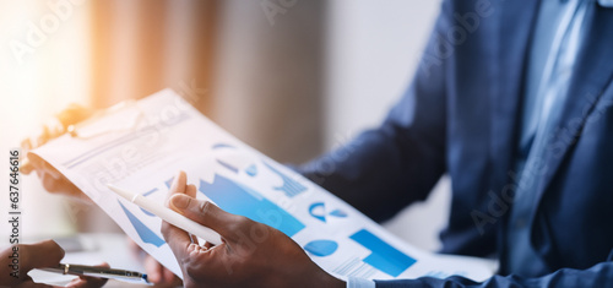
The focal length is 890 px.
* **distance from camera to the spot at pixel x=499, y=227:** 66 centimeters
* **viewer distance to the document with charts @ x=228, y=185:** 53 centimeters
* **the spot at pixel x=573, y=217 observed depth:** 61 centimeters
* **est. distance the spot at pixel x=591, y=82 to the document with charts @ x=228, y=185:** 26 centimeters
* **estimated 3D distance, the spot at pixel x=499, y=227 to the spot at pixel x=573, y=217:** 7 centimeters
